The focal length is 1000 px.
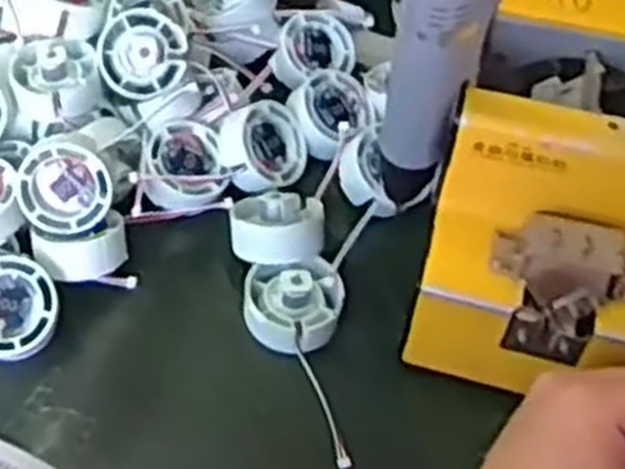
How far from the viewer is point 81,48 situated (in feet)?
1.982

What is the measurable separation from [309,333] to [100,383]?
0.389ft

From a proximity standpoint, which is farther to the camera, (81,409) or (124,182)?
(124,182)

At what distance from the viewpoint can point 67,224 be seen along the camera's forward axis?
56.9 cm

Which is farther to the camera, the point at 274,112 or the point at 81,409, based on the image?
the point at 274,112

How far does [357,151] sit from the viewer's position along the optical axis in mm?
625

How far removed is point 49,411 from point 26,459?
0.027 m

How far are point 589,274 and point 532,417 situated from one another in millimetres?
88

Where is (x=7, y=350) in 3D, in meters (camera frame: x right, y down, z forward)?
(-0.168, 0.063, 0.540)

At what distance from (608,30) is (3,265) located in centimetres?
35.3

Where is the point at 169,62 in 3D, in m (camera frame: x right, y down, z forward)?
(-0.091, -0.109, 0.618)

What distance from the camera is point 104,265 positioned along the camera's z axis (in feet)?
1.900

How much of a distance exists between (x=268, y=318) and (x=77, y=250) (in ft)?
0.383

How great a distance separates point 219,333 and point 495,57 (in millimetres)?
219

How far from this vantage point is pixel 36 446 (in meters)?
0.520

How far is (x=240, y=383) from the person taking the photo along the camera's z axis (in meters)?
0.561

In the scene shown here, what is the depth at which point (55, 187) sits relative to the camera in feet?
1.842

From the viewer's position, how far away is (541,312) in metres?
0.515

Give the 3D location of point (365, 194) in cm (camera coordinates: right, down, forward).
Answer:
(3.1, -2.6, 62.5)

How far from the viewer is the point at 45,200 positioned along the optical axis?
564mm
